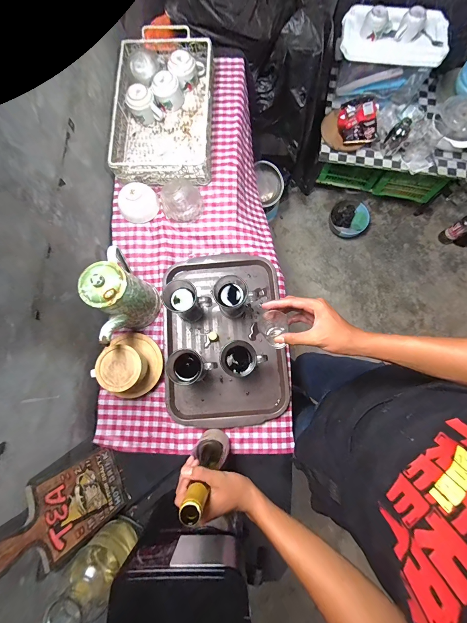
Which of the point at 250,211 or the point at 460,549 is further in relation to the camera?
the point at 250,211

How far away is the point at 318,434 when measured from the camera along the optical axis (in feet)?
1.61

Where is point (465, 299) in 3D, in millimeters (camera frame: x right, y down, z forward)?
(1284, -68, 1487)

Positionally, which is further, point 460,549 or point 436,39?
point 436,39

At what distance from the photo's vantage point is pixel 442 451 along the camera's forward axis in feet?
0.88

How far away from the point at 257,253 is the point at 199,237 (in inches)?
6.59

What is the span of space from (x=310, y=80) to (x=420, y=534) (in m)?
1.22

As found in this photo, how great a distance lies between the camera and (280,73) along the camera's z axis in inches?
36.33

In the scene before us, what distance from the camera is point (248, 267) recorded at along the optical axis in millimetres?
744

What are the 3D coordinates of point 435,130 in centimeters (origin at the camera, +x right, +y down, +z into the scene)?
(82.9, -74.2, 110.4)

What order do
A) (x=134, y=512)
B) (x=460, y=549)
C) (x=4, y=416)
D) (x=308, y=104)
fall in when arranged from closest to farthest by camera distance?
(x=460, y=549) < (x=4, y=416) < (x=134, y=512) < (x=308, y=104)

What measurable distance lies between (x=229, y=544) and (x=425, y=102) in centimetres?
185.7

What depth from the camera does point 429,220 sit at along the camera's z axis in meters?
1.58

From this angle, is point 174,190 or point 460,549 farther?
point 174,190

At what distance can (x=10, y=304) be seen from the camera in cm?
44.7

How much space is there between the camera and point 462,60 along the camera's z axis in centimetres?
119.3

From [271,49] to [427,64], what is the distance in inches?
25.81

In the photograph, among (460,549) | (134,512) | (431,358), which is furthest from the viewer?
(134,512)

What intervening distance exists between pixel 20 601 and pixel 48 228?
666mm

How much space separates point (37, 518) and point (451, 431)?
0.64 meters

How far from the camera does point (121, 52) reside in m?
0.78

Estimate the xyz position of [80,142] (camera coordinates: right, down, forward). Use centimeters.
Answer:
(-35.9, -39.6, 63.2)

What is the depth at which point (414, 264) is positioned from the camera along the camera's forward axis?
1.54m
